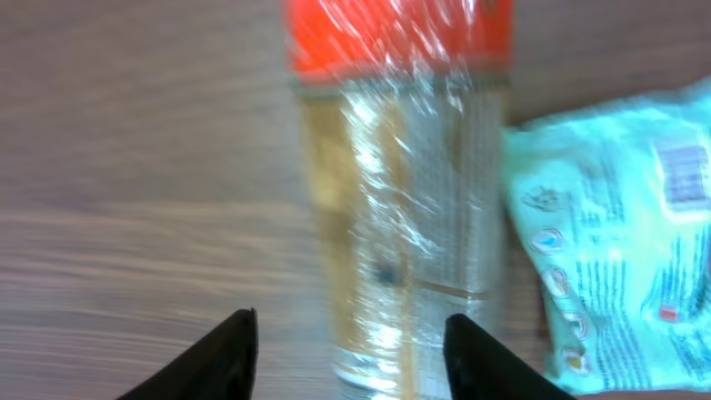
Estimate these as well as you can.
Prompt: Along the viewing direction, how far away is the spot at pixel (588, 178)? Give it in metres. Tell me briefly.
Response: The spot at pixel (588, 178) sits 0.135 m from the camera.

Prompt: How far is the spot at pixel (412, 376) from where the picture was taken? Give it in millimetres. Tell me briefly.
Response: The spot at pixel (412, 376) has a depth from the camera of 163 mm.

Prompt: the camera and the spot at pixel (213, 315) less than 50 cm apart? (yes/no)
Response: Yes

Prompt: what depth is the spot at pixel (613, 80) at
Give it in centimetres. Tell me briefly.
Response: The depth of the spot at pixel (613, 80) is 14.3 cm.

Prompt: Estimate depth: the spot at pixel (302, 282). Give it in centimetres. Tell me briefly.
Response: Looking through the camera, the spot at pixel (302, 282) is about 19.7 cm away.

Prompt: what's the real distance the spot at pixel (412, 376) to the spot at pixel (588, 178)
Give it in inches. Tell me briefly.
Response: distance from the spot at pixel (412, 376) to the spot at pixel (588, 178) is roughly 4.4 in

